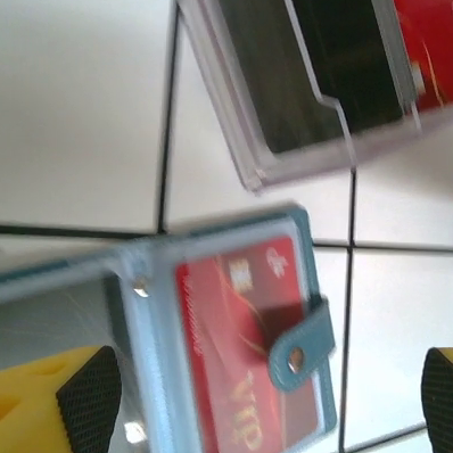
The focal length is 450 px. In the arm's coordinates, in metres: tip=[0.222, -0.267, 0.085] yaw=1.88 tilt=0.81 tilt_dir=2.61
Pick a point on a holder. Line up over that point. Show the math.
Holder: pixel (147, 372)
Where the gripper would land: (139, 313)
Gap right in the image ≈ 0.003 m
Gap up in the image ≈ -0.020 m
Image right, in the arm's axes = (cos(yaw), sin(yaw)) = (cos(1.88), sin(1.88)) = (-0.304, 0.953)
Image up, in the arm's axes = (-sin(yaw), cos(yaw)) = (-0.953, -0.304)
Move = gap right × image right + gap up × image up = 0.003 × (-0.304, 0.953) + (-0.020) × (-0.953, -0.304) = (0.018, 0.009) m
Goal = tip + move = (0.222, -0.267) + (0.018, 0.009) = (0.240, -0.258) m
Length of the move = √(0.018² + 0.009²) = 0.02012 m
Already lined up (within 0.02 m)? 0.02012 ≥ 0.02, so no
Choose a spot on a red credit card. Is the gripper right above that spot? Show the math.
Red credit card: pixel (244, 367)
Where the gripper would land: (139, 313)
Gap right in the image ≈ 0.040 m
Gap up in the image ≈ -0.024 m
Image right, in the arm's axes = (cos(yaw), sin(yaw)) = (cos(1.88), sin(1.88)) = (-0.304, 0.953)
Image up, in the arm's axes = (-sin(yaw), cos(yaw)) = (-0.953, -0.304)
Move = gap right × image right + gap up × image up = 0.040 × (-0.304, 0.953) + (-0.024) × (-0.953, -0.304) = (0.011, 0.045) m
Goal = tip + move = (0.222, -0.267) + (0.011, 0.045) = (0.233, -0.222) m
Length of the move = √(0.011² + 0.045²) = 0.046 m
Lined up (within 0.02 m)? 0.046 ≥ 0.02, so no
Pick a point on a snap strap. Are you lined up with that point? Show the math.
Snap strap: pixel (301, 345)
Where the gripper would land: (139, 313)
Gap right in the image ≈ 0.060 m
Gap up in the image ≈ -0.017 m
Image right, in the arm's axes = (cos(yaw), sin(yaw)) = (cos(1.88), sin(1.88)) = (-0.304, 0.953)
Image up, in the arm's axes = (-sin(yaw), cos(yaw)) = (-0.953, -0.304)
Move = gap right × image right + gap up × image up = 0.060 × (-0.304, 0.953) + (-0.017) × (-0.953, -0.304) = (-0.002, 0.062) m
Goal = tip + move = (0.222, -0.267) + (-0.002, 0.062) = (0.220, -0.205) m
Length of the move = √((-0.002)² + 0.062²) = 0.062 m
Lined up (within 0.02 m)? 0.062 ≥ 0.02, so no
